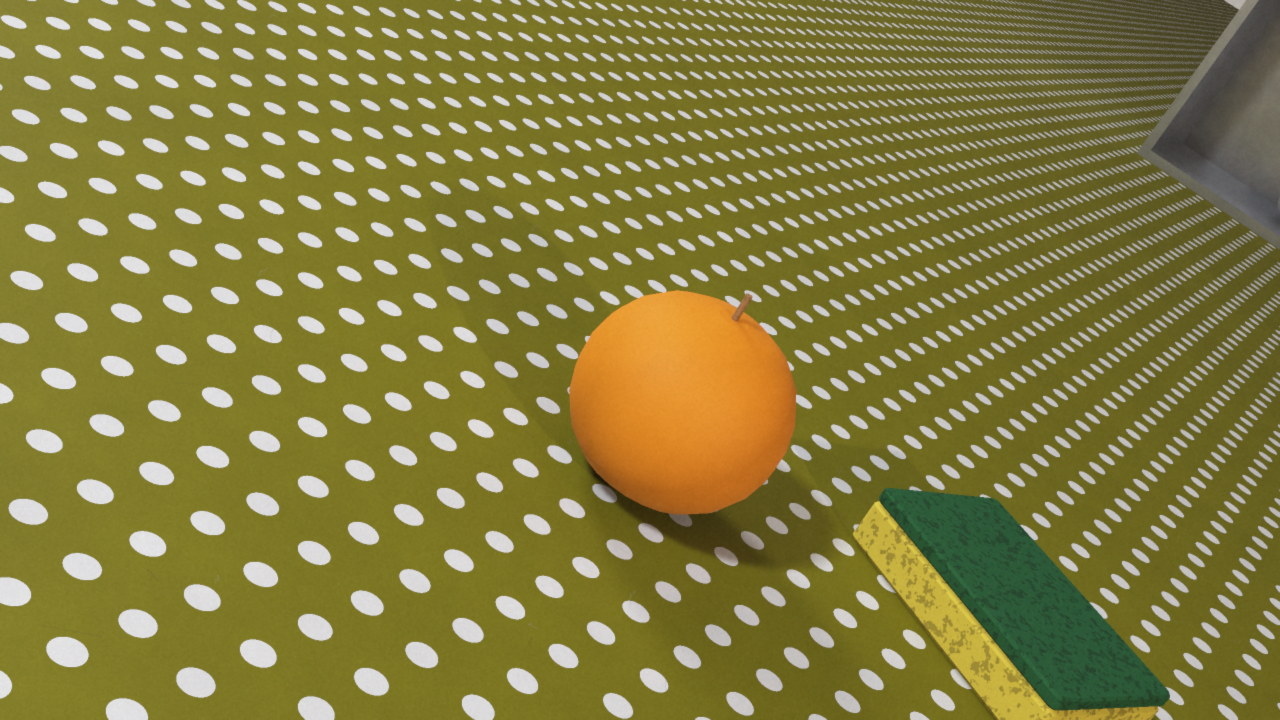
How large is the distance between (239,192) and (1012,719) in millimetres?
342

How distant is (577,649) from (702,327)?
118 millimetres

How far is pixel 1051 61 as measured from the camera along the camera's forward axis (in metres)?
1.910

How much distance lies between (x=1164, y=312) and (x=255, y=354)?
2.704 feet

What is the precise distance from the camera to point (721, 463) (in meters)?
0.516

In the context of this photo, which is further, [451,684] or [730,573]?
[730,573]

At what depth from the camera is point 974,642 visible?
1.837ft

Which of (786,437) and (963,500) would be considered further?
(963,500)

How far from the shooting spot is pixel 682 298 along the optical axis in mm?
536

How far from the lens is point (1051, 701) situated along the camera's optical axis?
0.533 meters

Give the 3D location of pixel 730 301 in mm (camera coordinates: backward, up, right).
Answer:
(-752, 28, 43)

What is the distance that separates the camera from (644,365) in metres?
0.514

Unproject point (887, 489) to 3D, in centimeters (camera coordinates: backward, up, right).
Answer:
(-60.1, -4.9, 9.5)

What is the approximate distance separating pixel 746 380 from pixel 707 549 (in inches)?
2.73

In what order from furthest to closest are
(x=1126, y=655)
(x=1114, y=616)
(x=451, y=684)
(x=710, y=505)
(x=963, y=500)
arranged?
(x=1114, y=616)
(x=963, y=500)
(x=1126, y=655)
(x=710, y=505)
(x=451, y=684)

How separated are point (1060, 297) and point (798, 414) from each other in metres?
0.428

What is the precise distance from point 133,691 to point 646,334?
0.213 meters

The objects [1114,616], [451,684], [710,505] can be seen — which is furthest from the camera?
[1114,616]

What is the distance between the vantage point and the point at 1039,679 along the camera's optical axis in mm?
538

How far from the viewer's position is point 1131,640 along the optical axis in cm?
66.1

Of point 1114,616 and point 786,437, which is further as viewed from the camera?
point 1114,616

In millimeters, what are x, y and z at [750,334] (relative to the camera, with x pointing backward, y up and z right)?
(-531, 9, 37)

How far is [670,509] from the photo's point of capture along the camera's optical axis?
533mm
